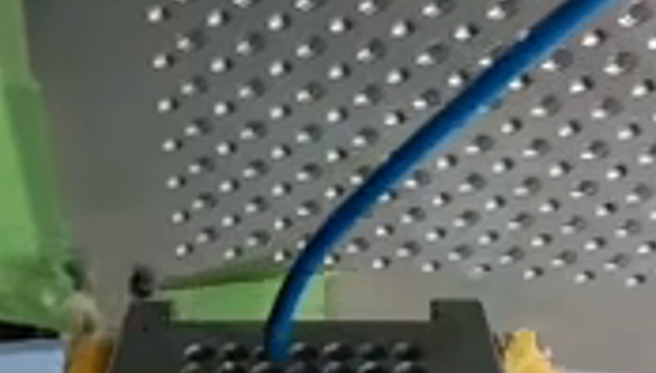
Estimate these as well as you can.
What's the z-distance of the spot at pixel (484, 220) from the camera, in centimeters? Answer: 43.3cm
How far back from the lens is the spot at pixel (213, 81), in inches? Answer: 15.3in
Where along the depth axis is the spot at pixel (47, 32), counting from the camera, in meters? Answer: 0.379m
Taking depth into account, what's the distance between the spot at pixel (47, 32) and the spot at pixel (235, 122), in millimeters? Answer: 72mm
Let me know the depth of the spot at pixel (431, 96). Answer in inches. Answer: 15.4in
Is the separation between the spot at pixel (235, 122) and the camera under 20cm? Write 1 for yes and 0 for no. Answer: 0
